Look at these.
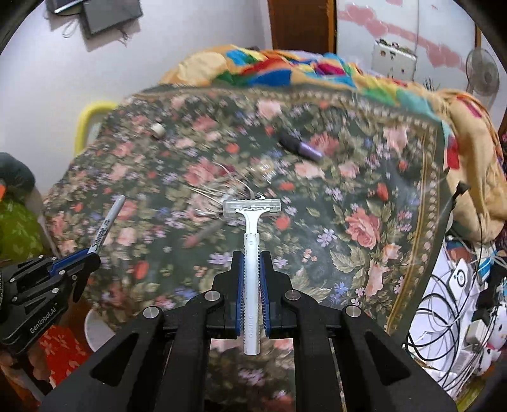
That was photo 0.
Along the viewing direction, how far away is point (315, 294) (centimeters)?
19.2
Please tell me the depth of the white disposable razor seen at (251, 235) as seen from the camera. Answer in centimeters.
12.9
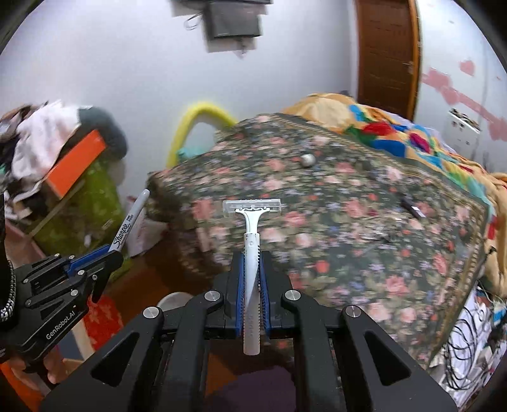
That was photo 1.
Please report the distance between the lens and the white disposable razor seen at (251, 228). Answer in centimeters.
13.1
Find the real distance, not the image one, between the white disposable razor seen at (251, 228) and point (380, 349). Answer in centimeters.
10.5
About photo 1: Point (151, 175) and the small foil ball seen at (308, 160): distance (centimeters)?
54.2
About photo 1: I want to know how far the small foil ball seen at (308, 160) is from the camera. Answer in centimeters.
54.7
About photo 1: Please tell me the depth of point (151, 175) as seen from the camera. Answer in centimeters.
64.6
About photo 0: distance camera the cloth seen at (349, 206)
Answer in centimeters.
24.7
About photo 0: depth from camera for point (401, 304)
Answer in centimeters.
17.7
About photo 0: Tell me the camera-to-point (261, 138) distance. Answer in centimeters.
35.7
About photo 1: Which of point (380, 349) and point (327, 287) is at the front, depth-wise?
point (380, 349)
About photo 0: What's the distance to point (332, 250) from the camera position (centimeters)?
21.8
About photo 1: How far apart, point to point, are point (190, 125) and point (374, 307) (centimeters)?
126.1
